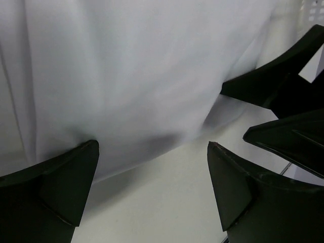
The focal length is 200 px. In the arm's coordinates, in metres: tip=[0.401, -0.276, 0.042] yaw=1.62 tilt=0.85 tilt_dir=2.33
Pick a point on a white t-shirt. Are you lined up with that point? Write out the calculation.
White t-shirt: at (131, 70)
Going straight down, the gripper lands at: (129, 133)
Error right in the image ≈ 0.005 m
Error up in the image ≈ 0.052 m
Image right, in the arm's axes = (cos(yaw), sin(yaw)) = (cos(1.62), sin(1.62)) = (-0.049, 0.999)
Image up, in the arm's axes = (-sin(yaw), cos(yaw)) = (-0.999, -0.049)
Move = error right × image right + error up × image up = 0.005 × (-0.049, 0.999) + 0.052 × (-0.999, -0.049) = (-0.052, 0.002) m
New position = tip + move = (0.401, -0.276) + (-0.052, 0.002) = (0.349, -0.274) m
Length of the move = √((-0.052)² + 0.002²) = 0.052 m
Lined up (within 0.02 m)? 0.052 ≥ 0.02, so no
